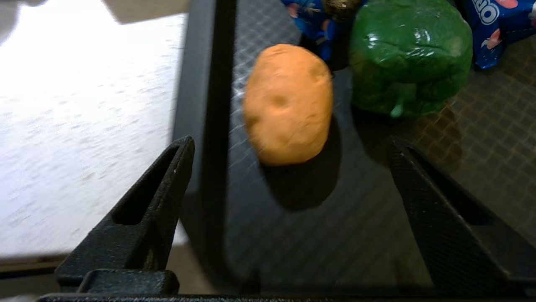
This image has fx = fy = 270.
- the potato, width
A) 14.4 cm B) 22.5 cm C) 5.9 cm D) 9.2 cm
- C) 5.9 cm
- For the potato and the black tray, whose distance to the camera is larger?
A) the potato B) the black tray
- B) the black tray
